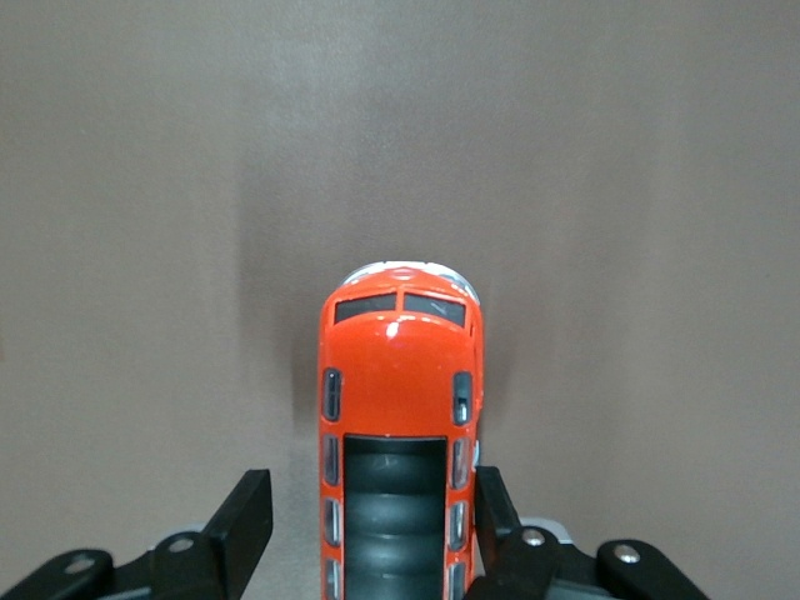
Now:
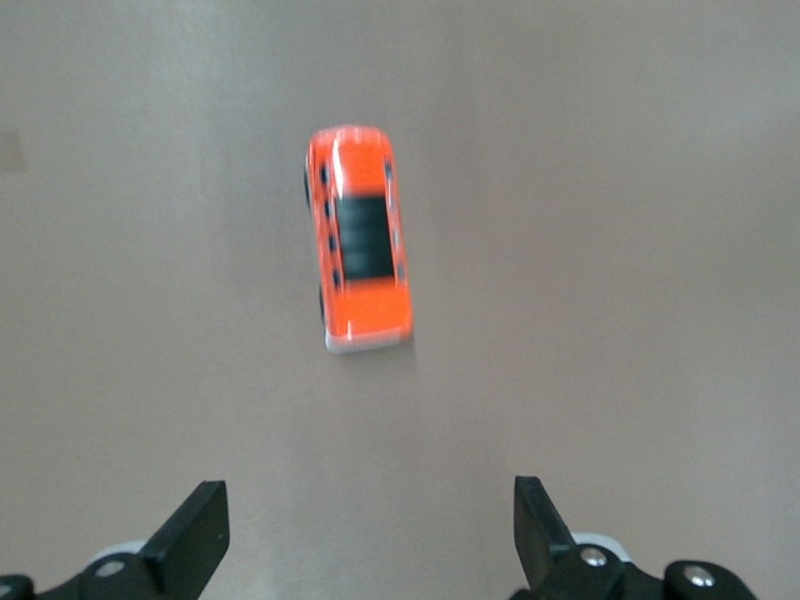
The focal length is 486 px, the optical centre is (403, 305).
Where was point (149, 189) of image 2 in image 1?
[172, 406]
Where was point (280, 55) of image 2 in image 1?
[413, 208]
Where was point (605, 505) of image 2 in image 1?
out of view
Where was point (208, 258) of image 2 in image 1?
hidden
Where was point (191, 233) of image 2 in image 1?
[226, 480]
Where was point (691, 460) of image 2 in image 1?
out of view
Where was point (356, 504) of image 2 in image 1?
out of view
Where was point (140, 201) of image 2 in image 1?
[156, 423]
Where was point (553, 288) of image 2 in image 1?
out of view
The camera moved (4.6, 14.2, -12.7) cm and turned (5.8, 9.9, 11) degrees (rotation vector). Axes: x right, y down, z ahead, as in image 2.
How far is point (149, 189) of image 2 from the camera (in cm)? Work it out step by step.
Same point in image 1: (172, 406)
Lens distortion: small
Corrected for the turn = (172, 406) rotated by (-5.8, -9.9, -11) degrees = (82, 530)
Parallax in y = 530 - 189 = 341 px
Pixels from centre = 530 - 305 = 225 px
Depth = (focal length * move down - pixels from centre * move ahead) / parallax = (486 * 14.2 - 225 * (-12.7)) / 341 = (6901.2 - (-2857.5)) / 341 = 9758.7 / 341 = 28.6 cm
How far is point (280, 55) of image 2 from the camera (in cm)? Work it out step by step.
Same point in image 1: (413, 208)
Lens distortion: small
Corrected for the turn = (413, 208) rotated by (-5.8, -9.9, -11) degrees = (315, 265)
Parallax in y = 265 - 55 = 210 px
Pixels from centre = 265 - 305 = -40 px
Depth = (focal length * move down - pixels from centre * move ahead) / parallax = (486 * 14.2 - (-40) * (-12.7)) / 210 = (6901.2 - 508) / 210 = 6393.2 / 210 = 30.4 cm
